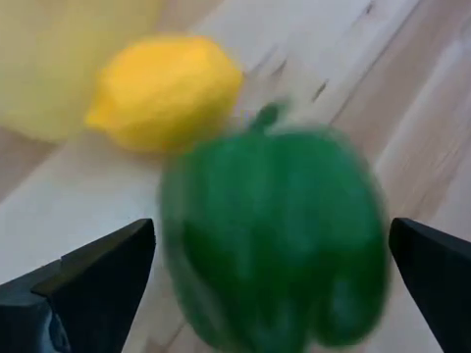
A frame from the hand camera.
Viewing this image upside down (turned, not mirrored), which side of the yellow lemon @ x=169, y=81 is the green pepper @ x=274, y=244 on, right or left?

Left.

If I drag the green pepper @ x=274, y=244 straight toward the yellow lemon, which way does it move in the image, left or right?

Left.

